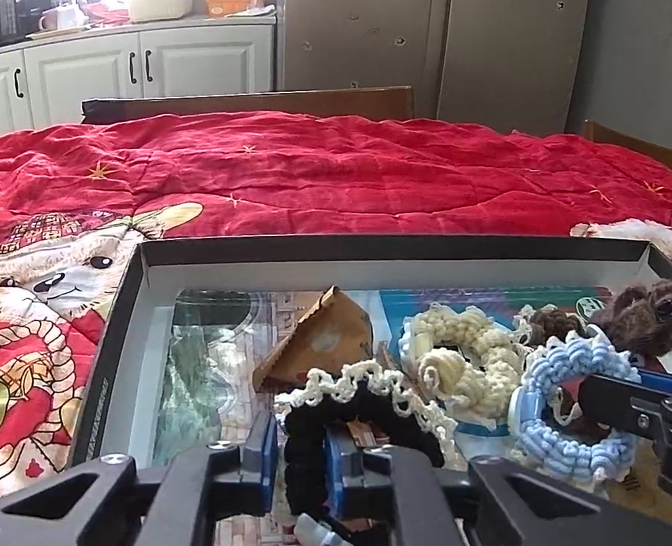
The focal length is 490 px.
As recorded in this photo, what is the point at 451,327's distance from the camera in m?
0.221

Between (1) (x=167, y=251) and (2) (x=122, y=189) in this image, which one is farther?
(2) (x=122, y=189)

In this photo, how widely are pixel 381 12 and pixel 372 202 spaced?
40.90 inches

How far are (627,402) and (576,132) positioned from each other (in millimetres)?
1556

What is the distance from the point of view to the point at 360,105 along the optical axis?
625mm

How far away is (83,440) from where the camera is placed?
0.134m

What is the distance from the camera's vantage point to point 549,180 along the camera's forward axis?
0.443 m

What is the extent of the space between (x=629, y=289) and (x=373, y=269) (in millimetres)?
134

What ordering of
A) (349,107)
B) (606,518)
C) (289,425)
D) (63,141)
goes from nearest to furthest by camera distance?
(606,518), (289,425), (63,141), (349,107)

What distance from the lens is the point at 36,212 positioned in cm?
32.2

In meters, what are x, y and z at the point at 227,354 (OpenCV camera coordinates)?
(-0.048, 0.036, 0.211)

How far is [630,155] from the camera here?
0.560 m

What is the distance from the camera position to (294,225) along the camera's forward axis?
12.87 inches

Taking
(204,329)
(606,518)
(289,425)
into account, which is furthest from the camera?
(204,329)

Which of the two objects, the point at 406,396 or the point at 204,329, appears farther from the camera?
the point at 204,329

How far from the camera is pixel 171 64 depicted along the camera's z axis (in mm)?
1481

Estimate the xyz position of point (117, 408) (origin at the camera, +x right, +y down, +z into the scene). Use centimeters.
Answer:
(-8.2, 5.0, 16.5)

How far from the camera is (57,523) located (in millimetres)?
61

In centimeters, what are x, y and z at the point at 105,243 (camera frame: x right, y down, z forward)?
(-14.7, -2.1, 28.8)

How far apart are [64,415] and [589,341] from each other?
0.747 ft

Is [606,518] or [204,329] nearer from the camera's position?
[606,518]

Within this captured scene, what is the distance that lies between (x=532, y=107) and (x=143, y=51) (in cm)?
126.8

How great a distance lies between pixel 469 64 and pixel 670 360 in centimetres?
124.3
